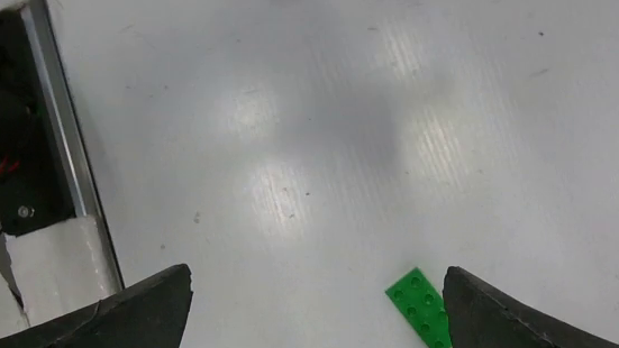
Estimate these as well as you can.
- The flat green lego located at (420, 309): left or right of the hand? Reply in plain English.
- Should be right.
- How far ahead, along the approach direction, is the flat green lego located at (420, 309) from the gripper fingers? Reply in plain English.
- Looks like 8.3 centimetres.
